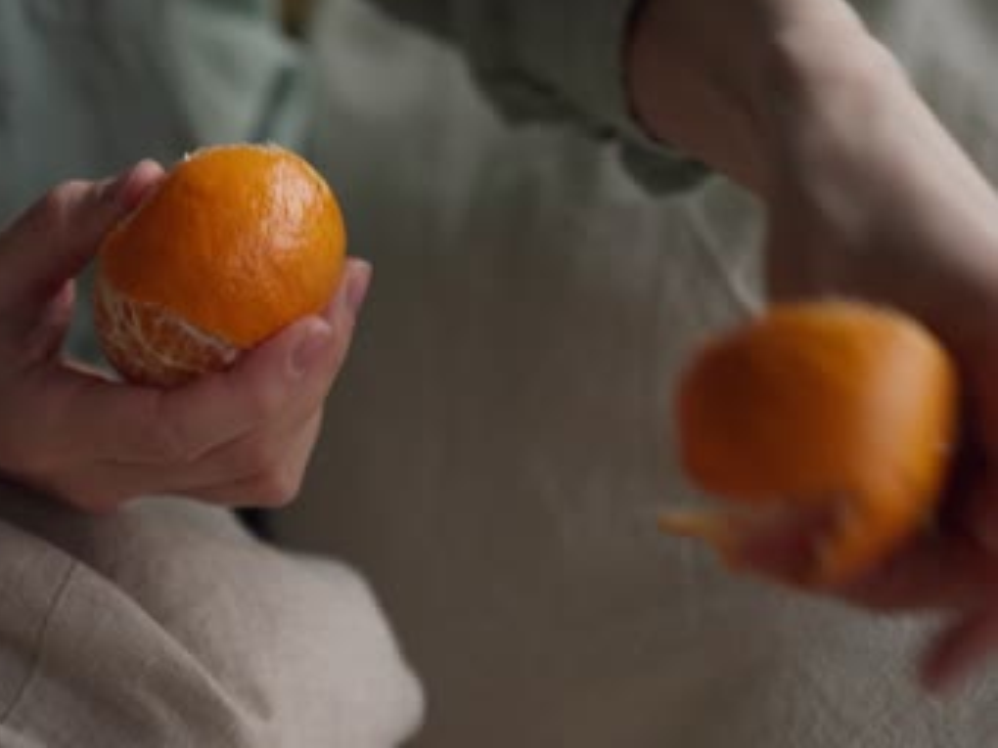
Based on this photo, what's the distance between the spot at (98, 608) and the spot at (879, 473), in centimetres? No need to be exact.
About 28 centimetres.
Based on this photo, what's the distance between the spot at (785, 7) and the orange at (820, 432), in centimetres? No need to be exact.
About 20 centimetres.
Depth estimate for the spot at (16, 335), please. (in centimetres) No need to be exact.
Maybe 68 centimetres.
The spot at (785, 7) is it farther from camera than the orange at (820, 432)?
yes
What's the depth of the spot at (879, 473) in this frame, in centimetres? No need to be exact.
It's about 51 centimetres away.
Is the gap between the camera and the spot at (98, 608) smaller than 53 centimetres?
no
